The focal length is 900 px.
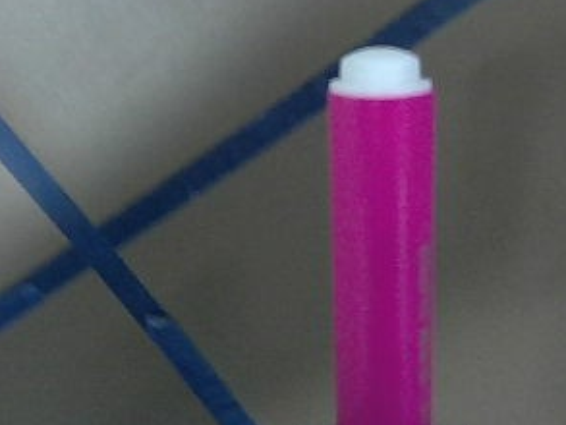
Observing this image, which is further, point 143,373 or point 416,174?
point 143,373

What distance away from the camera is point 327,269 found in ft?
0.85

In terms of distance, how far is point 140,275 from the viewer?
0.27 m

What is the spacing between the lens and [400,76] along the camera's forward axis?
0.435 ft

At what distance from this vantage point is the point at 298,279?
26.0cm

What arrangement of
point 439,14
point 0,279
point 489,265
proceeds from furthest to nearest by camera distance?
point 0,279 → point 489,265 → point 439,14

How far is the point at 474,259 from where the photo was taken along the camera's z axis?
25.2 cm

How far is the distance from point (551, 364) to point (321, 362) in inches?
2.62

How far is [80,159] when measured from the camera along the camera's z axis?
25.7cm

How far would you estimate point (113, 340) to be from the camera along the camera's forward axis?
0.27 m

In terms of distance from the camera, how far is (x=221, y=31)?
9.44 inches

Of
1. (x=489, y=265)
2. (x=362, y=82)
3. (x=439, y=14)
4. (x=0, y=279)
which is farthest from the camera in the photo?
(x=0, y=279)

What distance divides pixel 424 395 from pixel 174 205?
126 millimetres

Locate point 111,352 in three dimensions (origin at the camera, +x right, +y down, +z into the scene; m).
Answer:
(-0.052, 0.042, 0.275)

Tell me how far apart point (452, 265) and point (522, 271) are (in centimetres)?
1.9

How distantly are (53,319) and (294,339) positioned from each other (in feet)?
0.24

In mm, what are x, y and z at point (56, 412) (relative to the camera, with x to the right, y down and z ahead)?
(-70, 62, 284)

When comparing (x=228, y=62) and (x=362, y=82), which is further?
(x=228, y=62)

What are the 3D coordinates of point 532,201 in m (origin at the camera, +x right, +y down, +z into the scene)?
(0.068, -0.003, 0.244)

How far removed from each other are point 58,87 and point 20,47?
0.01 meters

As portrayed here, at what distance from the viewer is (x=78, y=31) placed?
24.5 centimetres

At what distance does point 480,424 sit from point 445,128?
0.09 metres

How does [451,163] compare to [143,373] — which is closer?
[451,163]
